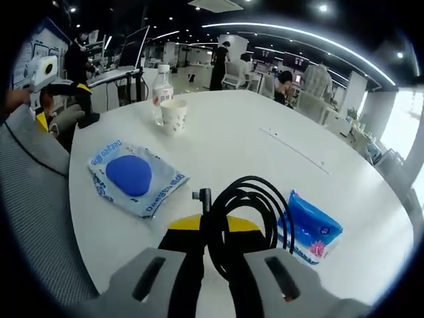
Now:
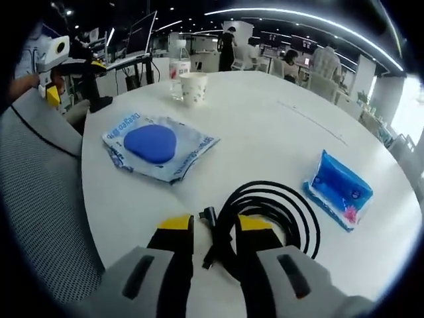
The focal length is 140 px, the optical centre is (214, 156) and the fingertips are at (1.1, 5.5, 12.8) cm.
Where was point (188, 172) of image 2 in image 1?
[158, 209]
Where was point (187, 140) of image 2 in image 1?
[160, 176]
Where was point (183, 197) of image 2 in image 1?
[154, 231]
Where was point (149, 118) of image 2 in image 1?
[129, 147]
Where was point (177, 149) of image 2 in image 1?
[151, 184]
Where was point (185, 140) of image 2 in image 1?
[159, 175]
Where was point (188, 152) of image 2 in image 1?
[160, 189]
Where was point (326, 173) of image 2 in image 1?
[294, 212]
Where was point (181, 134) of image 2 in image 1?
[156, 168]
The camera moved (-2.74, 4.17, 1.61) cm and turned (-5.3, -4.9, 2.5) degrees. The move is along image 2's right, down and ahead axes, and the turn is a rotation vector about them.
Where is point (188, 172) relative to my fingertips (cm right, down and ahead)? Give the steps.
Match in image 1: (158, 209)
Lens distortion: too large to triangulate
Estimated depth ≈ 19.0 cm
Right of the camera = (x − centre x) × depth / focal length = (188 − 214) × 19.0 / 140 = -3.5 cm
Down from the camera = (y − centre y) × depth / focal length = (172 − 156) × 19.0 / 140 = 2.2 cm
From the fingertips = (right, down, depth) − fingertips = (-3.5, 2.2, 19.0) − (1.1, 5.5, 12.8) = (-4.6, -3.3, 6.2) cm
Would the fingertips close on that exact spot? no
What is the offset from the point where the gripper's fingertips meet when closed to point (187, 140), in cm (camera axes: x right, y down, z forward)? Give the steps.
Match in image 1: (160, 176)
Lens distortion: small
Corrected for the turn = (160, 176) rotated by (5.3, 4.9, -2.5) degrees = (174, 165)
Shift in y = 165 − 140 = 25 px
Pixels from centre = 165 − 156 = 9 px
Depth = (focal length × move down − pixels from centre × move ahead) / shift = (140 × 4.17 − 9 × 1.61) / 25 = (583.8 − 14.49) / 25 = 569.31 / 25 = 22.8 cm
Right of the camera = (x − centre x) × depth / focal length = (187 − 214) × 22.8 / 140 = -4.4 cm
Down from the camera = (y − centre y) × depth / focal length = (140 − 156) × 22.8 / 140 = -2.6 cm
From the fingertips = (right, down, depth) − fingertips = (-4.4, -2.6, 22.8) − (1.1, 5.5, 12.8) = (-5.5, -8.1, 10.0) cm
Would the fingertips close on that exact spot? no
